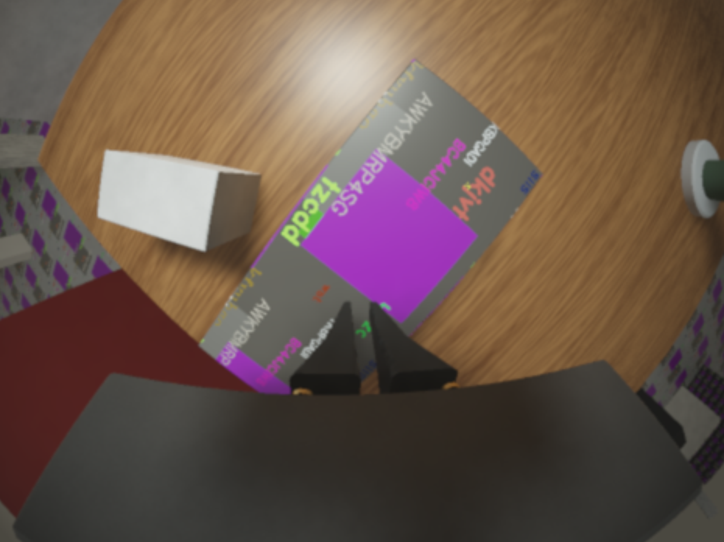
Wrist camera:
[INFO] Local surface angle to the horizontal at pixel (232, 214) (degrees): 90
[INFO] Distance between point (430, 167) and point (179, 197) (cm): 13.8
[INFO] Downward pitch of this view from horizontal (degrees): 75
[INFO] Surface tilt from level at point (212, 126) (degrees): 0
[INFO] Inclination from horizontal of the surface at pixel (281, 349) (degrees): 0
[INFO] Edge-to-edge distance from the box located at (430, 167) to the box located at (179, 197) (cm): 3.2
